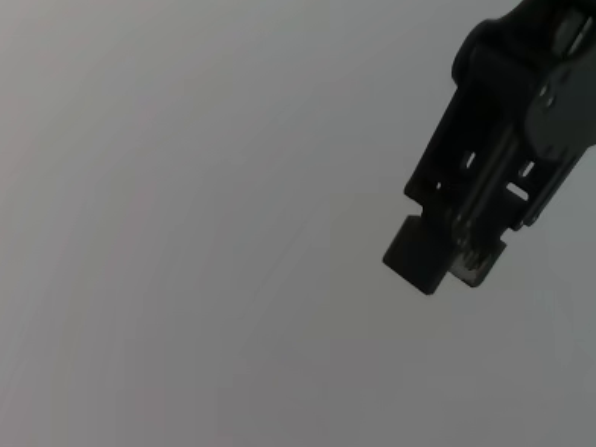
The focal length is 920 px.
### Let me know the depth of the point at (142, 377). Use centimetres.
49.1

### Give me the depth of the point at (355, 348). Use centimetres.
50.4

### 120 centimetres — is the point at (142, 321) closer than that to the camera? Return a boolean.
true

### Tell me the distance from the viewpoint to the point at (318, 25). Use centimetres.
60.4

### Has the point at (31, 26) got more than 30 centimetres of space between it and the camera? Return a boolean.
true

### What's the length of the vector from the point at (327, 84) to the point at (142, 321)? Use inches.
7.5

